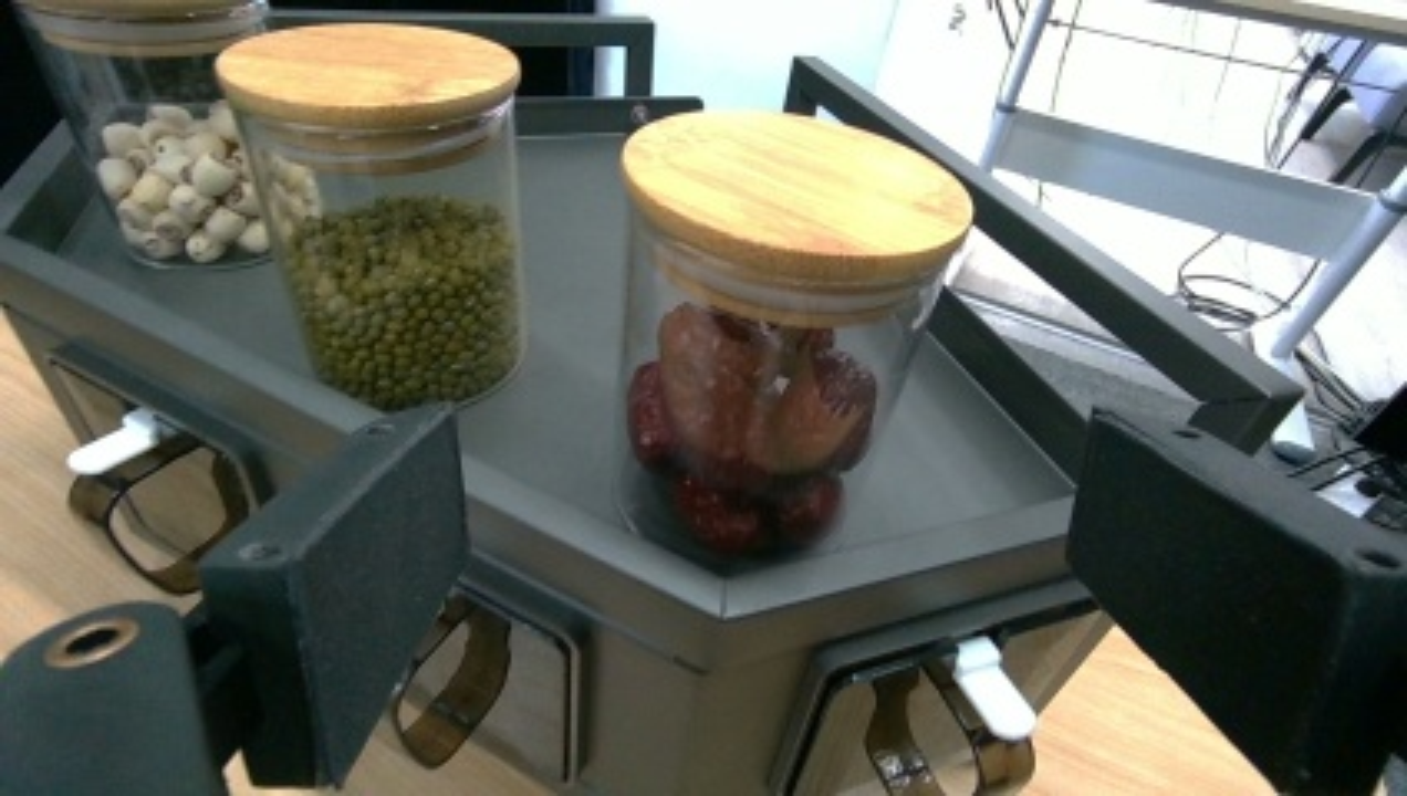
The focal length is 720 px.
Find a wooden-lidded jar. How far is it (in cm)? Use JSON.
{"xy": [798, 220], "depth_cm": 12.0}
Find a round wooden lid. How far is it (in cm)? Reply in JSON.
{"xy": [360, 74], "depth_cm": 16.2}
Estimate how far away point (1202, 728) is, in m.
0.29
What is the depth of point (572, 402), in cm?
21.2
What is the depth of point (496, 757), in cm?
25.8
